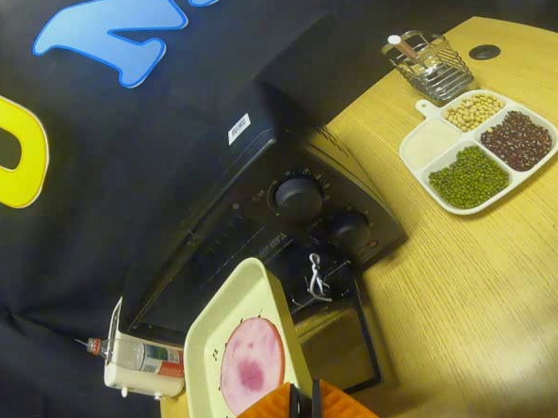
Checking: how far is the food located at (252, 366) from the surface at (399, 352)?
=> roughly 15 cm
Please identify which of the surface at (440, 244) and the food located at (252, 366) is nearest the camera.
=> the food located at (252, 366)
Going by depth from the camera, is the surface at (336, 57) the nearer one relative to the surface at (279, 245)?
=> no
What is the Euclidean distance between the surface at (404, 192) and the surface at (153, 352)?
=> roughly 46 cm
The surface at (153, 352) is how far from the camera?
=> roughly 41 cm
